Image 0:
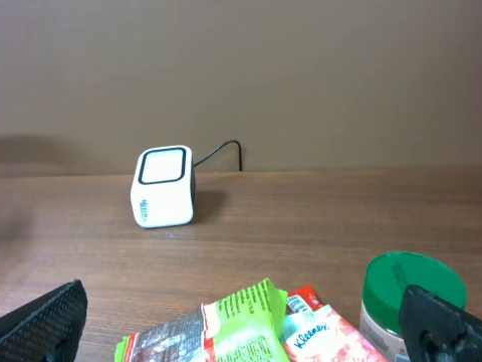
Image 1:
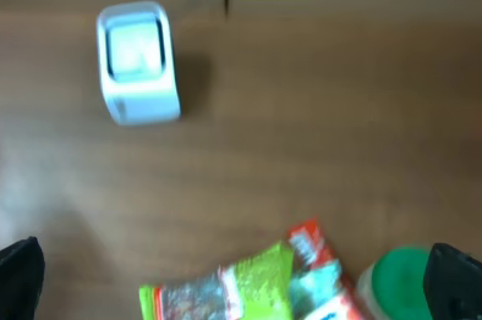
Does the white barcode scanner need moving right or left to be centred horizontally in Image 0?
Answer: Right
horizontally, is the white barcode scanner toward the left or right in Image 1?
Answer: Left
